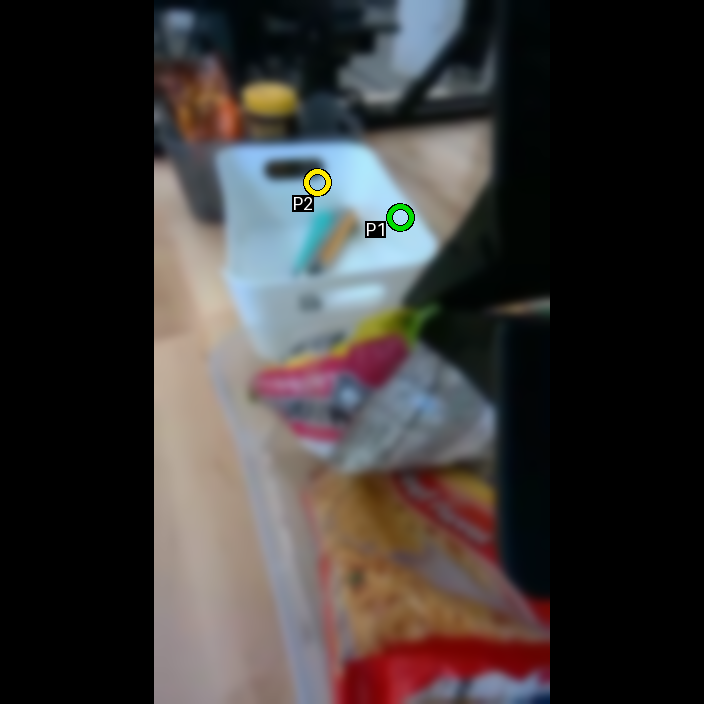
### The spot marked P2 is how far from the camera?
35.1 cm

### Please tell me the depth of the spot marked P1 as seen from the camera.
27.6 cm

